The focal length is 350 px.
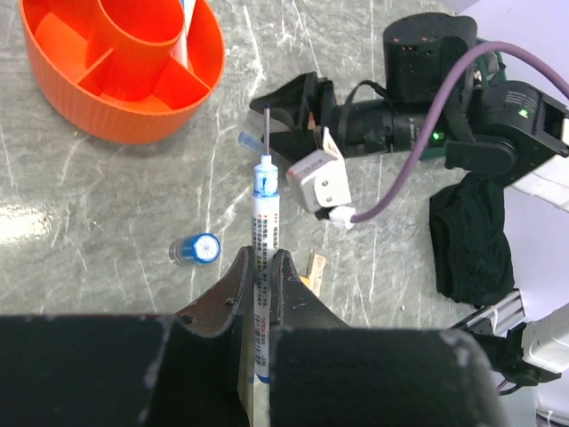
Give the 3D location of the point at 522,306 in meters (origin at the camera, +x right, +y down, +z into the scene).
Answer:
(0.586, 0.222, 0.843)

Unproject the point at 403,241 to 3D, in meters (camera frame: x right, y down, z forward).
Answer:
(0.206, 0.044, 0.596)

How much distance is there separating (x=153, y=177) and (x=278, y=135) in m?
0.146

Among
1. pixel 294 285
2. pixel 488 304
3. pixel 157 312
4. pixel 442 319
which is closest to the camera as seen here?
pixel 294 285

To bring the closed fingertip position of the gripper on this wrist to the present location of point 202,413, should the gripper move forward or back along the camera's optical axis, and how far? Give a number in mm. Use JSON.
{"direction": "back", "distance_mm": 92}

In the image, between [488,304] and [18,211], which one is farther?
[488,304]

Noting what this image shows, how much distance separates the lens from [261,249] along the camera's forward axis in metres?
0.138

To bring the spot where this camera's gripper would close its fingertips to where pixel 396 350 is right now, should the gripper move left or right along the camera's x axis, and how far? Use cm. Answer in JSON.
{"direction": "right", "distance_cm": 1.6}

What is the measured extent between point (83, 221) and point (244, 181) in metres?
0.181

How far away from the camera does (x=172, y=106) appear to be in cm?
33.8

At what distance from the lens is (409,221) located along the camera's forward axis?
0.615 meters

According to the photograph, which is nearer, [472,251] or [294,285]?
[294,285]

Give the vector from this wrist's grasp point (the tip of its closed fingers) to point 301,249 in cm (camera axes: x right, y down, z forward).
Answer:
(3.0, 2.7, 31.3)

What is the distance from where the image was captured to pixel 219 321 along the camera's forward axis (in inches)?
2.91

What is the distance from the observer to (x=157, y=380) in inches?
1.51

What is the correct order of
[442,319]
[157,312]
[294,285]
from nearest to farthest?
[294,285] < [157,312] < [442,319]

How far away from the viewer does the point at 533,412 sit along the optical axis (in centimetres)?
79.4

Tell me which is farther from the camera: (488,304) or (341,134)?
(488,304)

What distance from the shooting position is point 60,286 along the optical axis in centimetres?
29.9

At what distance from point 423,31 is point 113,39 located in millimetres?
237

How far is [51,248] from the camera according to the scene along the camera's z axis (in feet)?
0.981

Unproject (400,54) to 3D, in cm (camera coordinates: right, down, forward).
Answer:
(9.5, -13.1, 28.0)

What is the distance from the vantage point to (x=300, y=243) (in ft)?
1.519

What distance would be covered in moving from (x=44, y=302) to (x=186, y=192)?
0.163 metres

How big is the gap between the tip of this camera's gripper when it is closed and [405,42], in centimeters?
22.3

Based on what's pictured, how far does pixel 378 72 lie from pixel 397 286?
378mm

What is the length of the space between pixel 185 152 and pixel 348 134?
17.8 cm
